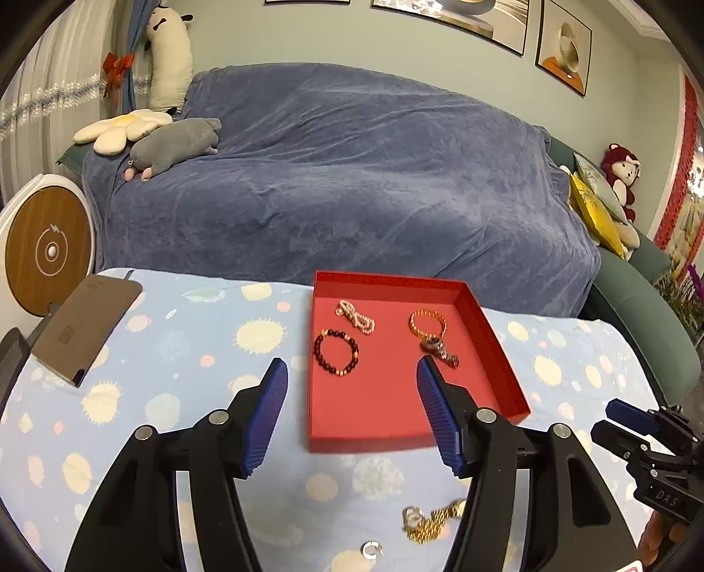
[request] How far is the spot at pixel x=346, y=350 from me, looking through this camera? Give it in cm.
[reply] 34.3 cm
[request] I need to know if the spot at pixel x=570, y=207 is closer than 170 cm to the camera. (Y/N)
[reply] Y
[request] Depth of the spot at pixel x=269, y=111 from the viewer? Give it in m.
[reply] 1.029 m
